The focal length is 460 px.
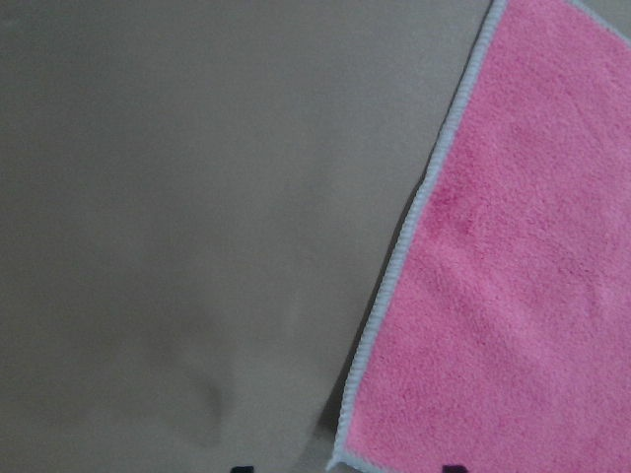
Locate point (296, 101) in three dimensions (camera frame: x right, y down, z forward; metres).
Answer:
(-0.008, -0.056, 0.185)

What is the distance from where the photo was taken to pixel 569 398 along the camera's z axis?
220 millimetres

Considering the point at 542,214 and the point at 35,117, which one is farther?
the point at 542,214

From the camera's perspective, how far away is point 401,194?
0.198 metres

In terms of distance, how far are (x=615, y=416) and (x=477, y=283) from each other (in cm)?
10.6

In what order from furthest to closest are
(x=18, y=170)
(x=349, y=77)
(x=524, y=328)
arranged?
(x=524, y=328) → (x=349, y=77) → (x=18, y=170)

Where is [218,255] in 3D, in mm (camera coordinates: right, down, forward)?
(-37, 7, 176)

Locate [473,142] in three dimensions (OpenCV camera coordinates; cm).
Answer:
(7.2, -4.4, 20.7)

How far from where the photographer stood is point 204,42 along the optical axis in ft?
0.573

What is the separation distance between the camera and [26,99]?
15.7 cm

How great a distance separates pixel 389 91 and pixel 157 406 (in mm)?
157

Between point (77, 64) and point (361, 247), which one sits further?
point (361, 247)

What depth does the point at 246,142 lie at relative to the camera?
17.9 centimetres

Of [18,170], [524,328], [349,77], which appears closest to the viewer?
[18,170]

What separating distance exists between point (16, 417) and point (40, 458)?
0.056 feet

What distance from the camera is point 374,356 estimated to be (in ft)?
0.630

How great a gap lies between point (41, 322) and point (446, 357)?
0.161 meters

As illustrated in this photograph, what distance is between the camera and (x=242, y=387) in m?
0.178

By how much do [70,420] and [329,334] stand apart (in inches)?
3.91

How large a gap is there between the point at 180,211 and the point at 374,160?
0.082m

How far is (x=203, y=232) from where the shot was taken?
17.4 centimetres

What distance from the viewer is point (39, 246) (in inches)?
6.24

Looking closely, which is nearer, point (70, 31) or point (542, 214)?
point (70, 31)
